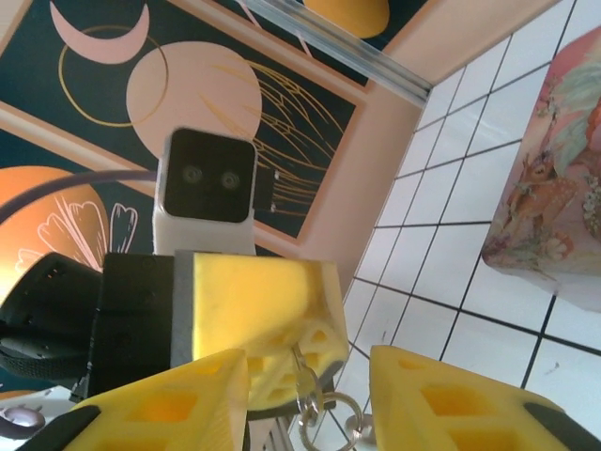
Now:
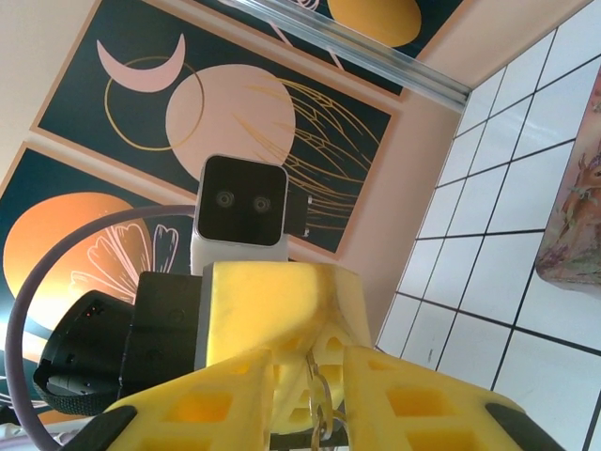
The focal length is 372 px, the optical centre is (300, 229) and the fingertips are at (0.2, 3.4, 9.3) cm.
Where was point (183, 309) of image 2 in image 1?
[153, 291]
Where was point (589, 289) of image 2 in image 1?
[525, 274]
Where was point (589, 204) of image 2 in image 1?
[529, 199]
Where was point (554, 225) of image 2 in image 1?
[499, 217]
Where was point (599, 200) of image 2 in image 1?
[538, 196]
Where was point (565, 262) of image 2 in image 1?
[507, 250]
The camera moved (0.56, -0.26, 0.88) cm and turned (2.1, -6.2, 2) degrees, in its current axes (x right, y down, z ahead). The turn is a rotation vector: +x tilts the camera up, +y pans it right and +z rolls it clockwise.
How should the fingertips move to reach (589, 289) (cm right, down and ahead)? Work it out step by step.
Match in image 1: (525, 274)
Lens distortion: small
Corrected for the turn = (525, 274) rotated by (-2.1, 6.2, -2) degrees = (587, 283)
Shift in y = 283 - 289 = -6 px, too small to triangulate
Depth by eye ≈ 19.9 cm
Right of the camera ≈ 15.7 cm
Down from the camera ≈ 3.3 cm
From the fingertips = (right, down, depth) - fingertips = (15.7, 3.3, 19.9) - (0.2, 3.4, 9.3) = (15.5, -0.1, 10.6) cm
Between the fingers? no
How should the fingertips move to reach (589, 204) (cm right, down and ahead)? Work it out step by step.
Match in image 1: (529, 199)
Lens distortion: small
Corrected for the turn = (529, 199) rotated by (-2.1, 6.2, -2) degrees = (587, 202)
Shift in x = 587 - 589 = -2 px, too small to triangulate
Depth by eye ≈ 21.1 cm
Right of the camera ≈ 16.6 cm
Down from the camera ≈ -1.4 cm
From the fingertips = (right, down, depth) - fingertips = (16.6, -1.4, 21.1) - (0.2, 3.4, 9.3) = (16.4, -4.8, 11.8) cm
Between the fingers? no
